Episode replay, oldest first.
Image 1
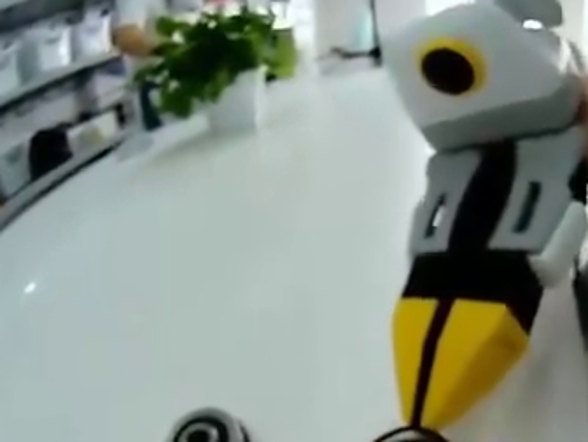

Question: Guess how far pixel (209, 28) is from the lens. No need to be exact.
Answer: 27 inches.

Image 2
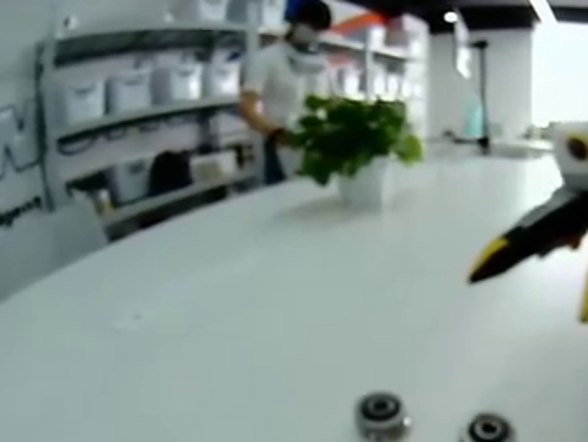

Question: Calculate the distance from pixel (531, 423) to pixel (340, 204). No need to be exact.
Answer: 32 inches.

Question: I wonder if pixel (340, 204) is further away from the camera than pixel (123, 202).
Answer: No.

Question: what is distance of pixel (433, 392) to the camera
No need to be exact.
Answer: 11 inches.

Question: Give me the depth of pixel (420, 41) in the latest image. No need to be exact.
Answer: 169 inches.

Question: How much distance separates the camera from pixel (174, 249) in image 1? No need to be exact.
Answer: 14 inches.

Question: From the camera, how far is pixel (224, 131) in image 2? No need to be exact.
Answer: 115 inches.

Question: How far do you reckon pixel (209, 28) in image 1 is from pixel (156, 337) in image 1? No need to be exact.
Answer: 26 inches.

